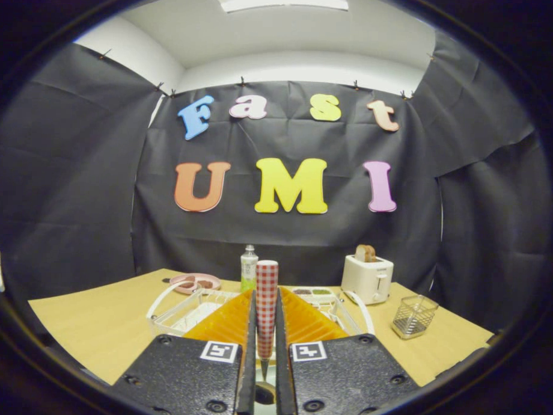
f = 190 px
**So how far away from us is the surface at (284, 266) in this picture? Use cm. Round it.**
86 cm

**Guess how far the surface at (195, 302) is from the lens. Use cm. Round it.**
47 cm

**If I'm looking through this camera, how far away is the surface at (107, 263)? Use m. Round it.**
0.66 m

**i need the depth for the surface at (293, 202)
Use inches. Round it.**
36 in

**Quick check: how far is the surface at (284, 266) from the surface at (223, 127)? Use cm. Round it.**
91 cm

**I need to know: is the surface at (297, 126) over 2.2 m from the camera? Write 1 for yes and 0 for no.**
0

